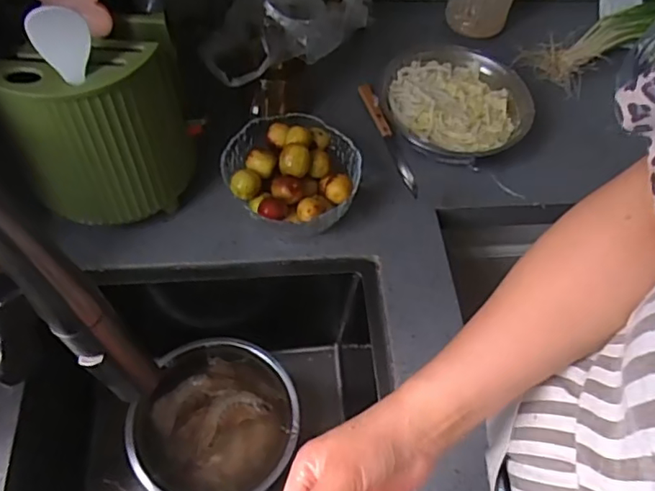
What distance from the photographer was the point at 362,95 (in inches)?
31.69

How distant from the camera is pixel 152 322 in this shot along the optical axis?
0.742 m

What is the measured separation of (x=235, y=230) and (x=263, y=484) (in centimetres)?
30.8

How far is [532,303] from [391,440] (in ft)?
0.411

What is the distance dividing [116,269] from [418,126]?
0.413 meters

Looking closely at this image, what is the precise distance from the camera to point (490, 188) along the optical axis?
0.737 m

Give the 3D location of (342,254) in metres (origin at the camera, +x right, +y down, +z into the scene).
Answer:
(0.018, 0.011, 0.672)

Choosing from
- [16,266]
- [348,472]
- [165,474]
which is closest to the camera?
[16,266]

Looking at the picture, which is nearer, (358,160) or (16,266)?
(16,266)

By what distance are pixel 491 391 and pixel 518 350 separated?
3.4 cm

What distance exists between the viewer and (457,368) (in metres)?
0.372

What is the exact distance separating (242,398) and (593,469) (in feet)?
1.630

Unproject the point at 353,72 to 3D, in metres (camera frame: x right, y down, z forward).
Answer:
(0.039, -0.256, 0.841)

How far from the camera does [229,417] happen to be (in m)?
0.710

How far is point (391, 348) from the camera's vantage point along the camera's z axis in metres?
0.615

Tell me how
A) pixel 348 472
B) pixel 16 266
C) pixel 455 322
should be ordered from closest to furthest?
pixel 16 266 → pixel 348 472 → pixel 455 322

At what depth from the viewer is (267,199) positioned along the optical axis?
63.3cm

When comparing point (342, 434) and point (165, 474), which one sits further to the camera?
point (165, 474)

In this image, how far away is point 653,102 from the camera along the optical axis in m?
0.265

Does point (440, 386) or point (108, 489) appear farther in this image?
point (108, 489)

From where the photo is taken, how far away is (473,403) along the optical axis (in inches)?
14.71

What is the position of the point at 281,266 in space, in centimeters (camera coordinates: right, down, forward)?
(-5.4, 2.5, 65.9)

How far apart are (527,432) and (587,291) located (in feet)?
0.388
